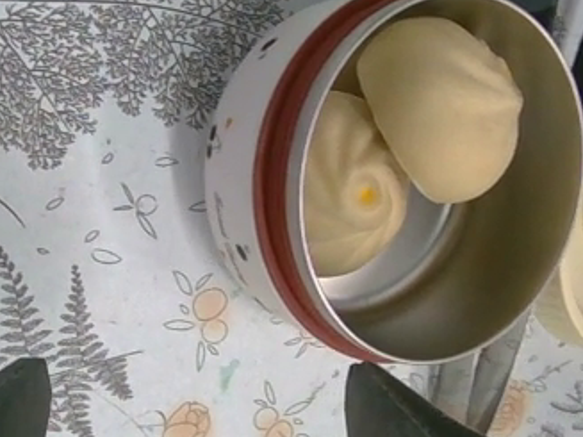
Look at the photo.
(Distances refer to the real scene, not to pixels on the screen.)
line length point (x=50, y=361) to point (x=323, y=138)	10.8 cm
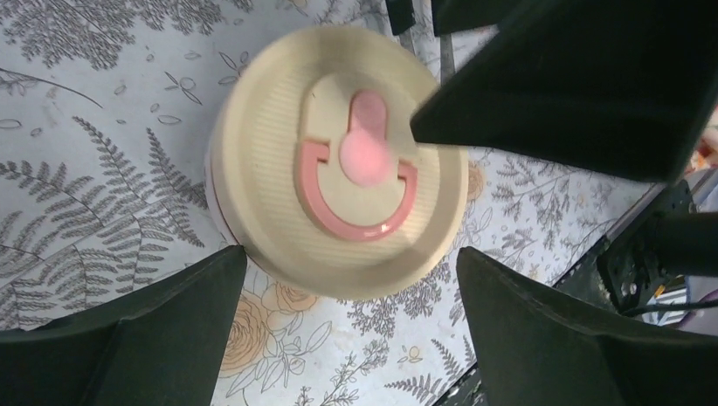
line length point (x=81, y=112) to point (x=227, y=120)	8.3 cm
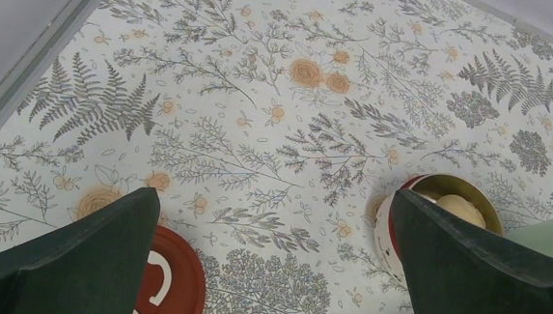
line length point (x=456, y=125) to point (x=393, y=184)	12.7 cm
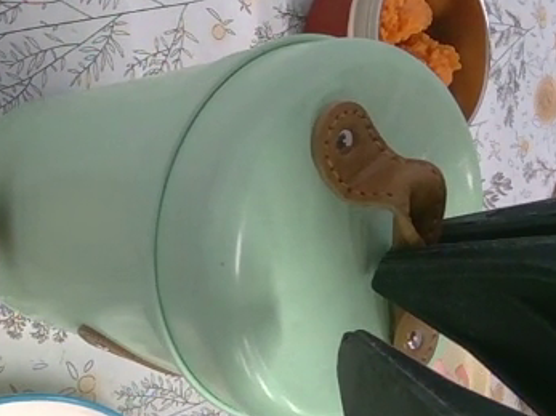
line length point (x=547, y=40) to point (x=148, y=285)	53.3 cm
